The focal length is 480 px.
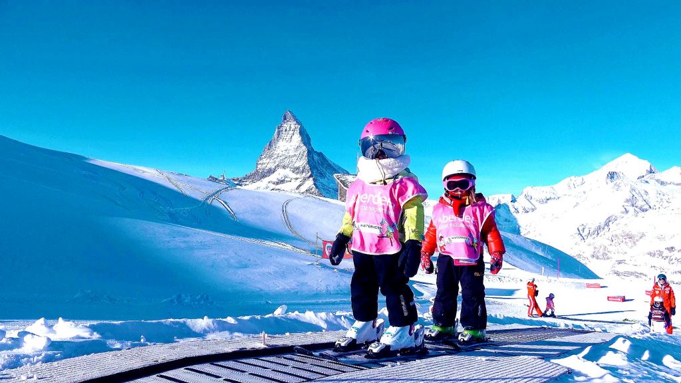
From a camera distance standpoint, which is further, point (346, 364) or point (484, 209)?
point (484, 209)

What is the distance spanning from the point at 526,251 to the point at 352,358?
57.2 meters

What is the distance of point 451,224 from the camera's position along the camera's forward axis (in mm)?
5887

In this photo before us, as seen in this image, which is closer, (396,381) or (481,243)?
(396,381)

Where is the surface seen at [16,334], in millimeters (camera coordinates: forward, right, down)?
(5234, -3569, 1571)

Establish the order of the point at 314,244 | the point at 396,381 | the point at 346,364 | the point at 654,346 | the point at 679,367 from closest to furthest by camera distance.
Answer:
1. the point at 396,381
2. the point at 346,364
3. the point at 679,367
4. the point at 654,346
5. the point at 314,244

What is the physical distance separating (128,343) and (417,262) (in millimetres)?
3447

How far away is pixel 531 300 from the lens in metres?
14.5

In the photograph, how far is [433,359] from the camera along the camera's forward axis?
392cm

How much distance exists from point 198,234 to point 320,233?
13.6m

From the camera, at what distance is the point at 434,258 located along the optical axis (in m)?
28.3

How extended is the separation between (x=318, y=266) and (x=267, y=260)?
225cm

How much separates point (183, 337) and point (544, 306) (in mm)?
16743

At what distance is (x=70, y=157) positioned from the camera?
3575cm

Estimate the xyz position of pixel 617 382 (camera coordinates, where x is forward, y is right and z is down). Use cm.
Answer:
(335, 195, 134)

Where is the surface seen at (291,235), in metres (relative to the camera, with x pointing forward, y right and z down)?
(30.48, -3.13, 2.79)

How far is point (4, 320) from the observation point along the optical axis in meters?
8.56

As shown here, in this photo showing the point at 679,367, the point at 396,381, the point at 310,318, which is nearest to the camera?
the point at 396,381

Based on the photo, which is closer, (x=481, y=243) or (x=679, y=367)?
(x=679, y=367)

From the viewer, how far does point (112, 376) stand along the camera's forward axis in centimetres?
308

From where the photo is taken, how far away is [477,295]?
5570mm

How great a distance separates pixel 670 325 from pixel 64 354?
11.6 m

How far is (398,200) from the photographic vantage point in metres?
4.65
